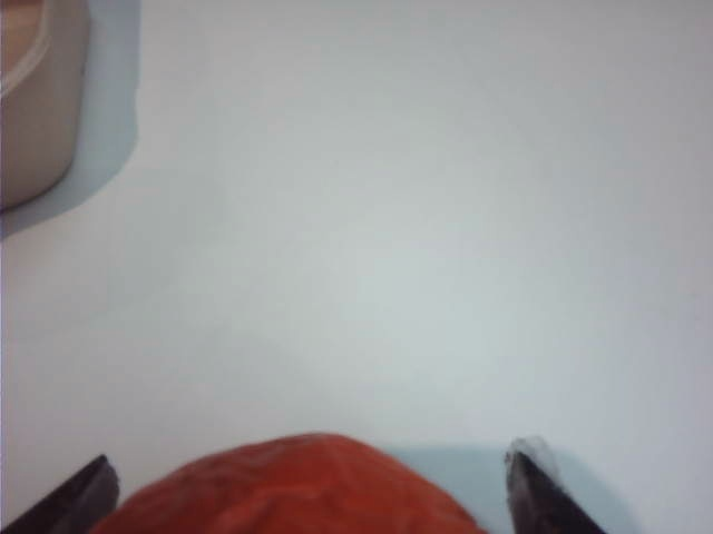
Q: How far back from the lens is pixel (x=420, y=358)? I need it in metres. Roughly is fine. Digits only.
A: 0.14
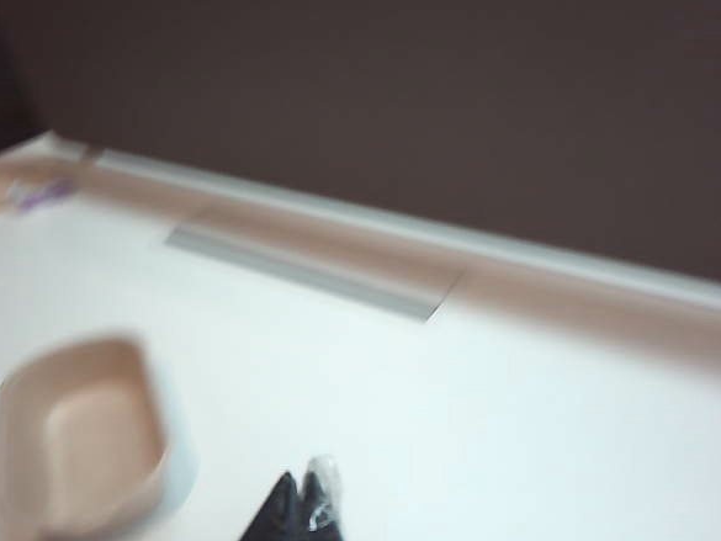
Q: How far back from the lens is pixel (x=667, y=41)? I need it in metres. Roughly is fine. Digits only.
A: 0.44
